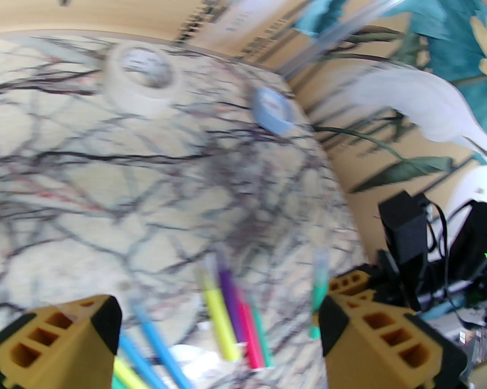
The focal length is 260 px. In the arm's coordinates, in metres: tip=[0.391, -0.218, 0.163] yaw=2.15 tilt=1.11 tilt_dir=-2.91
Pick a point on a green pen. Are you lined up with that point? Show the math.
Green pen: pixel (322, 284)
Where the gripper would land, going straight down: (112, 306)
Offset right in the image ≈ 0.153 m
Offset up in the image ≈ 0.018 m
Image right, in the arm's axes = (cos(yaw), sin(yaw)) = (cos(2.15), sin(2.15)) = (-0.547, 0.837)
Image up, in the arm's axes = (-sin(yaw), cos(yaw)) = (-0.837, -0.547)
Move = offset right · image right + offset up · image up = 0.153 · (-0.547, 0.837) + 0.018 · (-0.837, -0.547) = (-0.099, 0.118) m
New position = tip + move = (0.391, -0.218) + (-0.099, 0.118) = (0.292, -0.100) m
Distance to move = √((-0.099)² + 0.118²) = 0.154 m
Lined up (within 0.02 m)? 0.154 ≥ 0.02, so no
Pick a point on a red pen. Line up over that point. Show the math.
Red pen: pixel (254, 350)
Where the gripper would land, going straight down: (112, 306)
Offset right in the image ≈ 0.171 m
Offset up in the image ≈ -0.050 m
Image right, in the arm's axes = (cos(yaw), sin(yaw)) = (cos(2.15), sin(2.15)) = (-0.547, 0.837)
Image up, in the arm's axes = (-sin(yaw), cos(yaw)) = (-0.837, -0.547)
Move = offset right · image right + offset up · image up = 0.171 · (-0.547, 0.837) + (-0.050) · (-0.837, -0.547) = (-0.052, 0.170) m
New position = tip + move = (0.391, -0.218) + (-0.052, 0.170) = (0.339, -0.048) m
Distance to move = √((-0.052)² + 0.170²) = 0.178 m
Lined up before moving (within 0.02 m)? 0.178 ≥ 0.02, so no
